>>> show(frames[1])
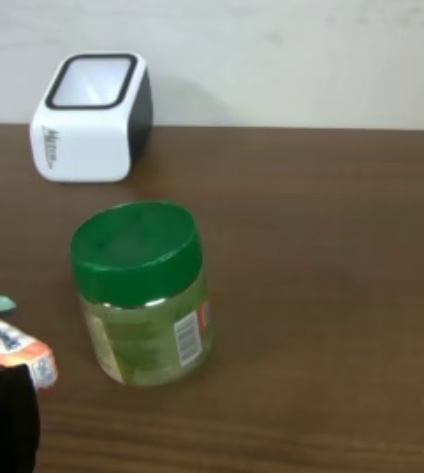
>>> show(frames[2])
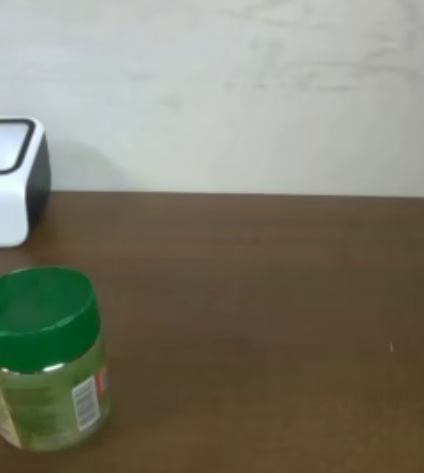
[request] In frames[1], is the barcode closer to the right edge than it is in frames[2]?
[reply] Yes.
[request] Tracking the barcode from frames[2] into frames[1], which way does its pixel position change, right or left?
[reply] Right.
